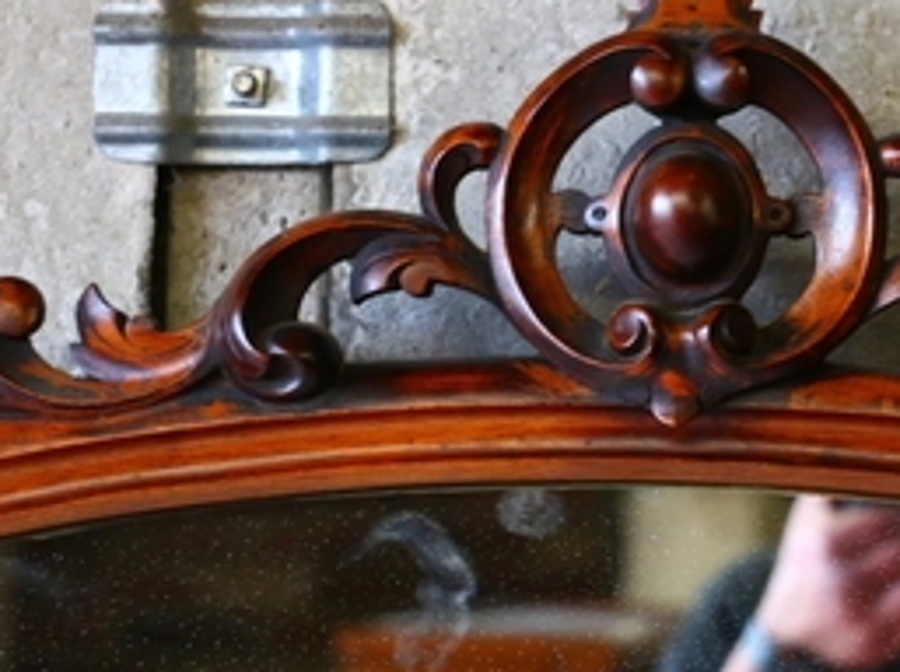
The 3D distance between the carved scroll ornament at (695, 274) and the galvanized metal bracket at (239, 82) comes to 22cm.
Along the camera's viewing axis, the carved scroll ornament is 103cm out.
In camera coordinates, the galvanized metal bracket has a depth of 113cm.
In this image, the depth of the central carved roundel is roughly 102cm.
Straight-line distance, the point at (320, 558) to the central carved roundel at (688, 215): 19cm.
